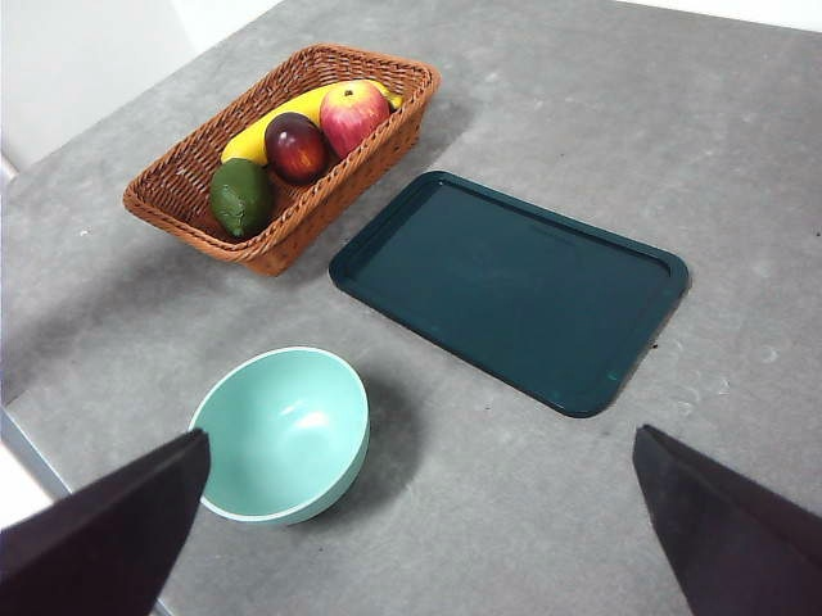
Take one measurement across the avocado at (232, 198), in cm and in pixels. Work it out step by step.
True size ≈ 5.4 cm
Edge pixels: (209, 198), (272, 198)
Size in the image = 272 - 209 = 63 px
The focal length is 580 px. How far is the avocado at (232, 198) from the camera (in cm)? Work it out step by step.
Depth = focal length * true size / size in the image = 580 * 5.4 / 63 = 49.7 cm
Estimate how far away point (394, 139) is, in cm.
56.3
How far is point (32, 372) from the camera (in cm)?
50.6
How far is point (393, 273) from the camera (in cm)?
50.0
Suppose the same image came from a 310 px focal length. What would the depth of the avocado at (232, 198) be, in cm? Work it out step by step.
Depth = focal length * true size / size in the image = 310 * 5.4 / 63 = 26.6 cm
